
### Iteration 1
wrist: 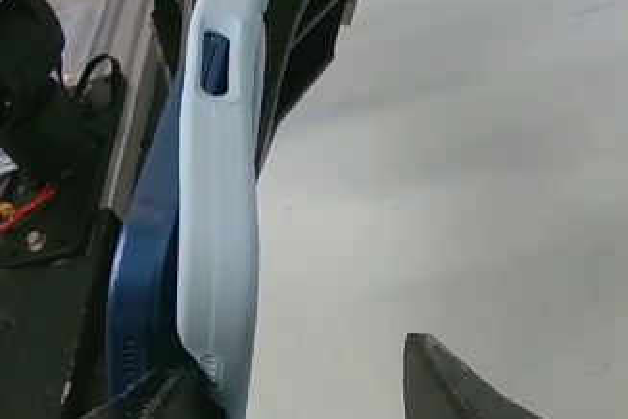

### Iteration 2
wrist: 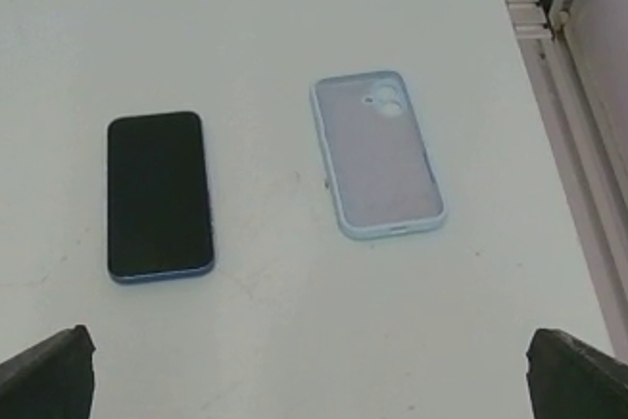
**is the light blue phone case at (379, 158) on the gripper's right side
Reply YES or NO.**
YES

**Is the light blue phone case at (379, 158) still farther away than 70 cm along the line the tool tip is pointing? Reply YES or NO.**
NO

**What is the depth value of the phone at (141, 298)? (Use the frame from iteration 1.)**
11.4 cm

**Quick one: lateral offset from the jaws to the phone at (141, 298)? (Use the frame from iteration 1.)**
left by 2.5 cm

